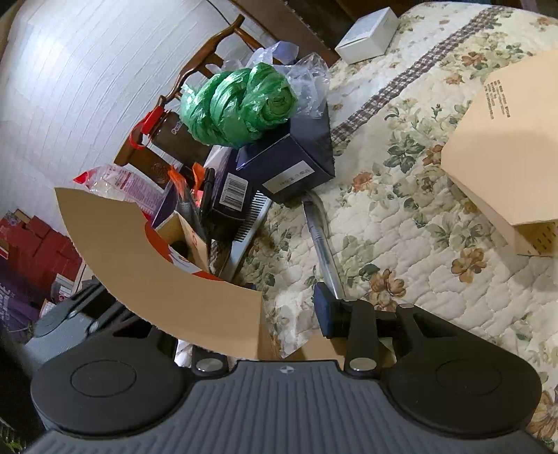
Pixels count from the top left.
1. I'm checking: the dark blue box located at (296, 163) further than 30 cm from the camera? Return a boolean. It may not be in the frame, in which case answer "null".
false
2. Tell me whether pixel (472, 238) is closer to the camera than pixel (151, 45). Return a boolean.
true
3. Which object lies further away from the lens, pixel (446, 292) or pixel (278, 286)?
pixel (278, 286)
